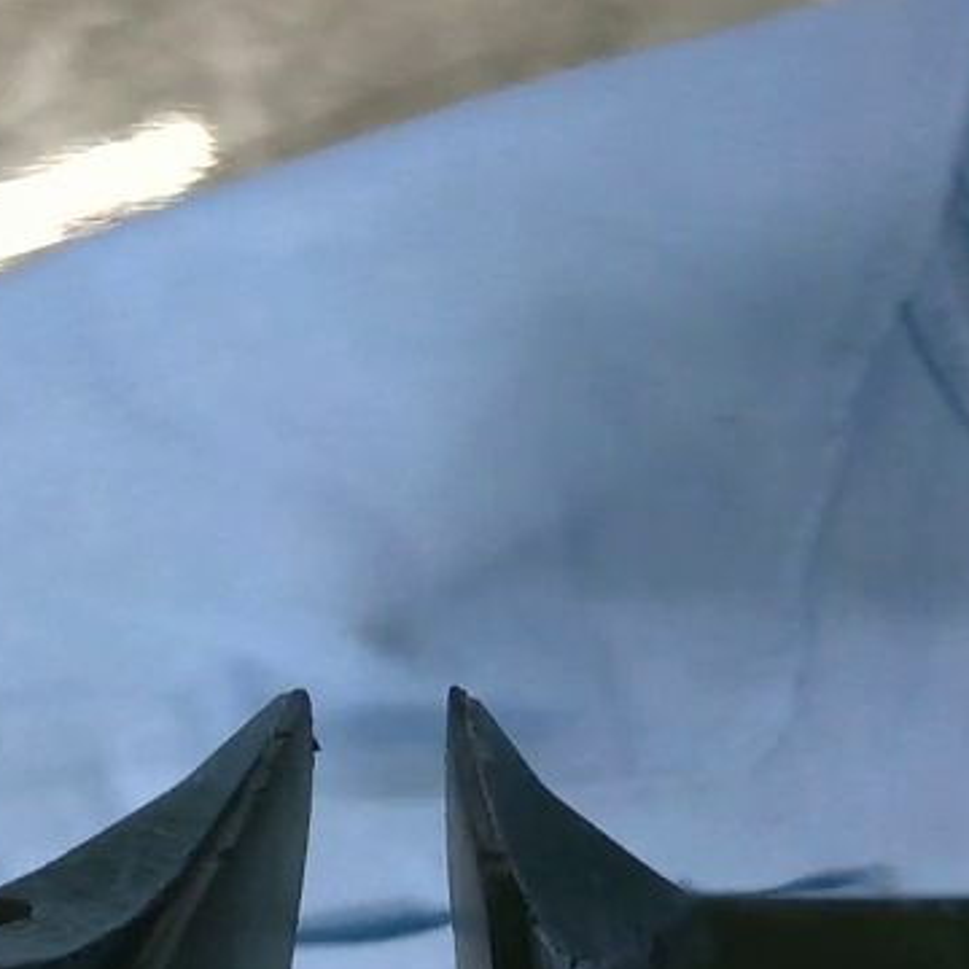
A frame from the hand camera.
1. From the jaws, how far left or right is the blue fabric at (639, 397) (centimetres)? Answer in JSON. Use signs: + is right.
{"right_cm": 3.9}
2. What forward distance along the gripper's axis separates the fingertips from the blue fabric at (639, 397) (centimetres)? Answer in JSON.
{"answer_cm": 4.1}
